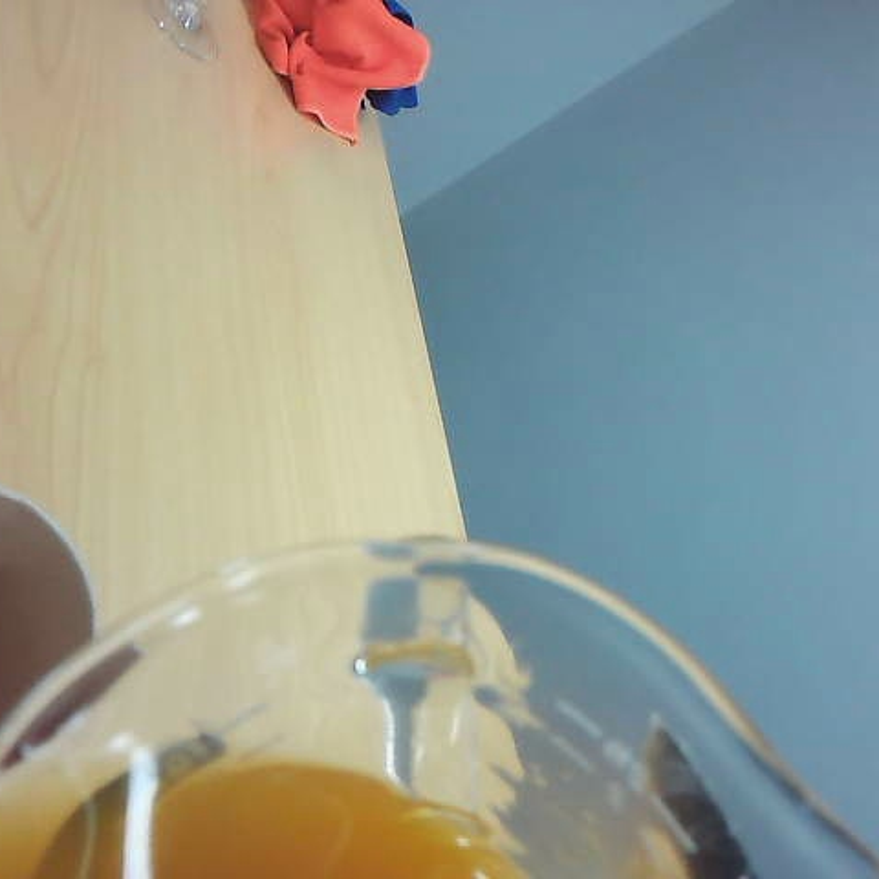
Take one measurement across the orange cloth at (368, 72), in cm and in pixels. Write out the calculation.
Actual size: about 14.9 cm
Opposite edges: (273, 72), (425, 72)
Apparent size = 425 - 273 = 152 px
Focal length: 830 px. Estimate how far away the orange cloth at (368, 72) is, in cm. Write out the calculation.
Depth = focal length * actual size / apparent size = 830 * 14.9 / 152 = 81.4 cm
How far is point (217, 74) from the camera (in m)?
0.659
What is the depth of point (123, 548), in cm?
39.0
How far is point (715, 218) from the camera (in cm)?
196.1
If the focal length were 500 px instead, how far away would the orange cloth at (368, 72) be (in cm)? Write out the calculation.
Depth = focal length * actual size / apparent size = 500 * 14.9 / 152 = 49.0 cm
